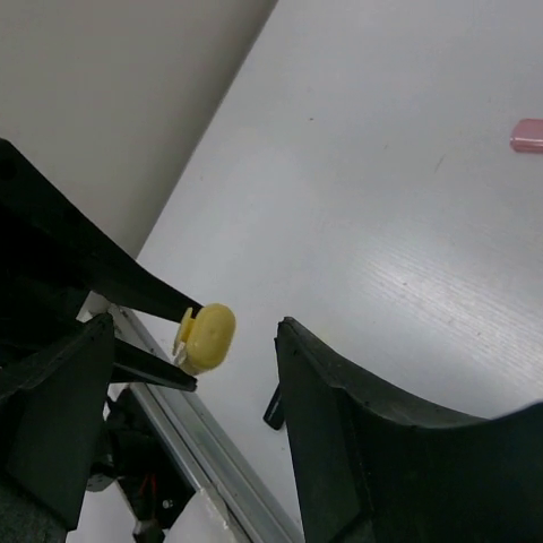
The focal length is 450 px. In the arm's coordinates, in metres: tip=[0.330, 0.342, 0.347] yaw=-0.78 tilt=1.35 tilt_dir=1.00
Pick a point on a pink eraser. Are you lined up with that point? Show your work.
Pink eraser: at (534, 135)
Spot straight below the gripper: (477, 402)
Gap right in the image ≈ 0.092 m
Gap up in the image ≈ 0.212 m
Image right, in the arm's axes = (cos(yaw), sin(yaw)) = (cos(-0.78), sin(-0.78)) = (0.711, -0.703)
Image up, in the arm's axes = (-sin(yaw), cos(yaw)) = (0.703, 0.711)
Move = gap right · image right + gap up · image up = 0.092 · (0.711, -0.703) + 0.212 · (0.703, 0.711) = (0.214, 0.086) m
New position = tip + move = (0.330, 0.342) + (0.214, 0.086) = (0.544, 0.428) m
Distance to move = √(0.214² + 0.086²) = 0.231 m
Lined up (within 0.02 m)? 0.231 ≥ 0.02, so no
